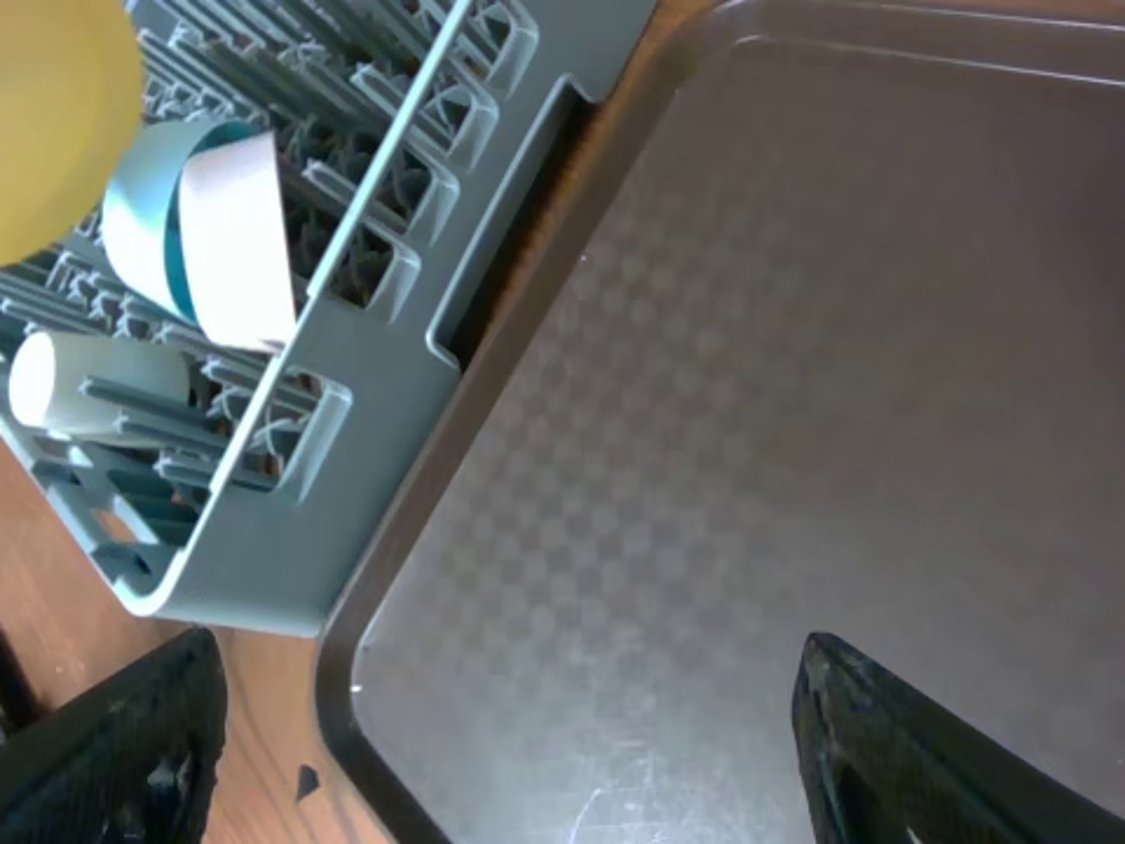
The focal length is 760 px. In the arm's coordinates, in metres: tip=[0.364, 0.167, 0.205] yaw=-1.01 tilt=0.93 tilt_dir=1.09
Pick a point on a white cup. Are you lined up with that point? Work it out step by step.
White cup: pixel (62, 359)
Spot straight below the gripper: (844, 689)
Gap right in the picture ≈ -0.383 m
Gap up in the picture ≈ 0.177 m
Picture right, in the arm's axes = (cos(yaw), sin(yaw)) = (cos(-1.01), sin(-1.01)) = (0.532, -0.847)
Picture up, in the arm's axes = (-sin(yaw), cos(yaw)) = (0.847, 0.532)
Move = gap right × picture right + gap up × picture up = -0.383 × (0.532, -0.847) + 0.177 × (0.847, 0.532) = (-0.054, 0.419) m
Target = tip + move = (0.364, 0.167) + (-0.054, 0.419) = (0.310, 0.586) m
Length of the move = √((-0.054)² + 0.419²) = 0.422 m
Lined up (within 0.02 m)? 0.422 ≥ 0.02, so no
